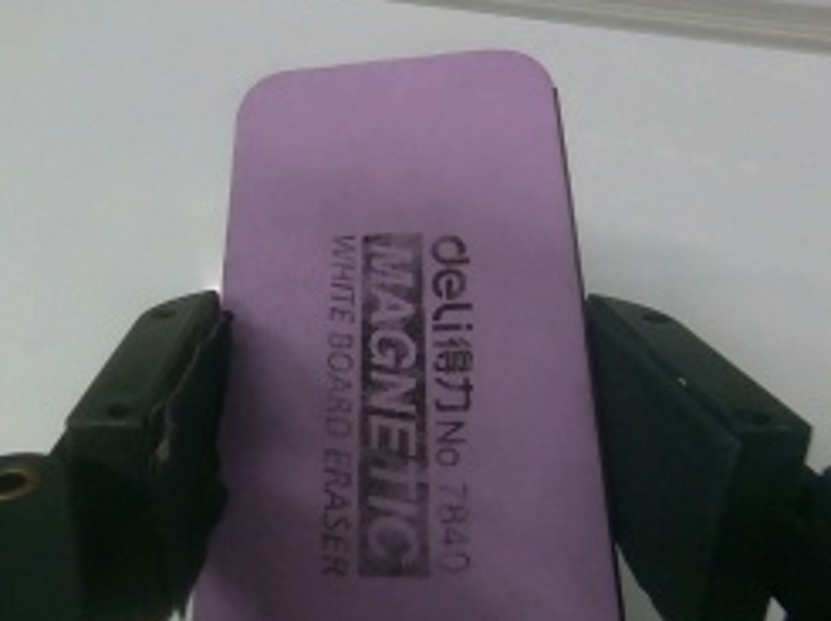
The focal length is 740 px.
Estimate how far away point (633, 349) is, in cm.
8.0
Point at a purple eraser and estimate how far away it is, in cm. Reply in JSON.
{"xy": [410, 599], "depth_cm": 7.8}
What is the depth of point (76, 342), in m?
0.21
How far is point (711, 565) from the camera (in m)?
0.07
